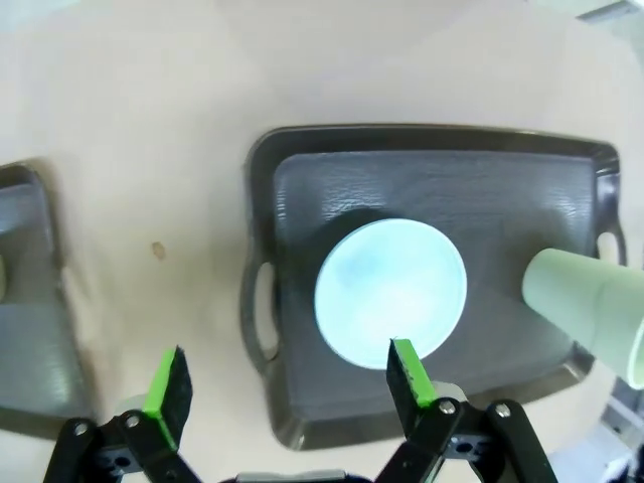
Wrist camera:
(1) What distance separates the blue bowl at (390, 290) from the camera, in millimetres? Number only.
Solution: 256
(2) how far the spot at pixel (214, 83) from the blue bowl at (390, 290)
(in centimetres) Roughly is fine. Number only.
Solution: 21
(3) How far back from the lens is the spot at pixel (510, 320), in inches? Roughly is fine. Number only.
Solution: 13
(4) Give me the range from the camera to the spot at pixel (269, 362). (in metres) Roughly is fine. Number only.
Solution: 0.29
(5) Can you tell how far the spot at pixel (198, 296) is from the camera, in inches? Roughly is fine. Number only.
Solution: 12
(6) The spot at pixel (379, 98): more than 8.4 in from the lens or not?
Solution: Yes.
